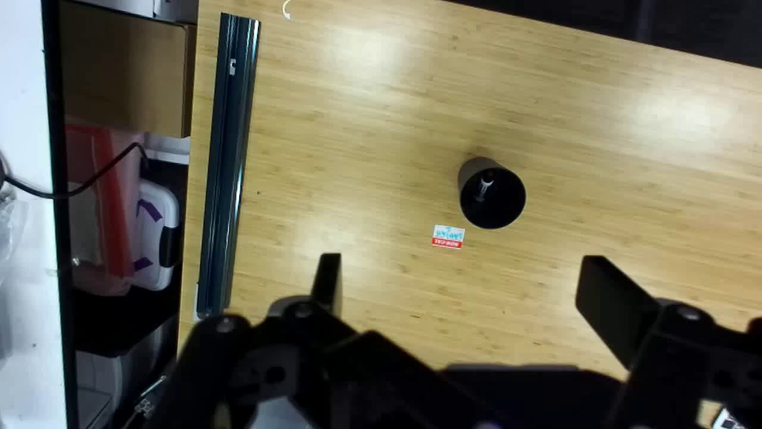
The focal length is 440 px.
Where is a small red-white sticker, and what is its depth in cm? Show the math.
Pixel: (448, 234)
Edges: (433, 234), (463, 239)
Apparent span = √((463 − 433)² + (239 − 234)²) = 30 px
Physical span ≈ 5.2 cm
Distance from the camera = focal length × physical span / apparent span = 440 × 5.2 / 30 = 76.3 cm
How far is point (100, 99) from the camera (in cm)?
85.9
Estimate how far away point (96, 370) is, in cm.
109.9
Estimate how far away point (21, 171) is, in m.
0.663
